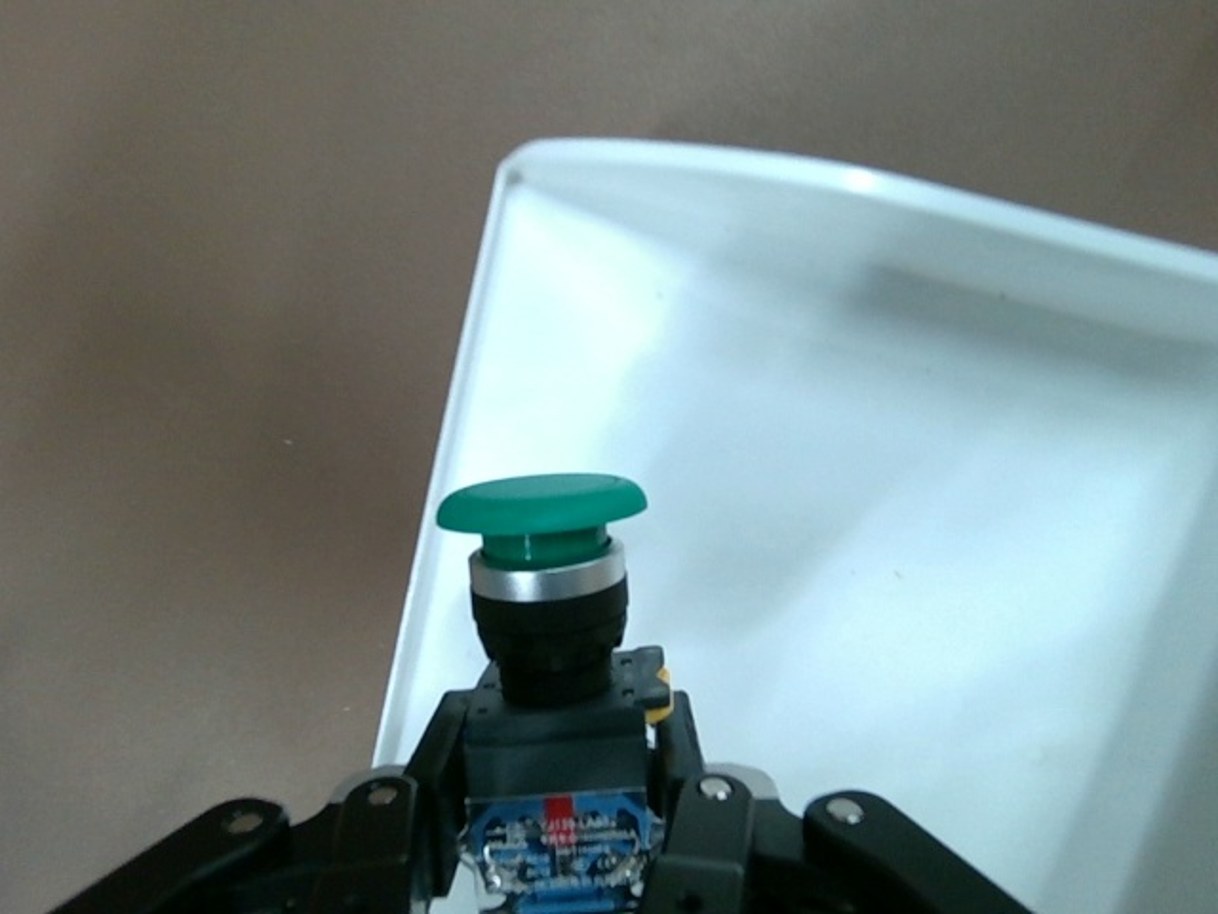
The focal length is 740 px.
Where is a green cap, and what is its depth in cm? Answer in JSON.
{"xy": [539, 522], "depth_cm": 13.0}
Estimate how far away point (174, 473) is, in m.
0.298
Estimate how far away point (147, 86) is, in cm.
27.6
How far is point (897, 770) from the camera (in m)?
0.261
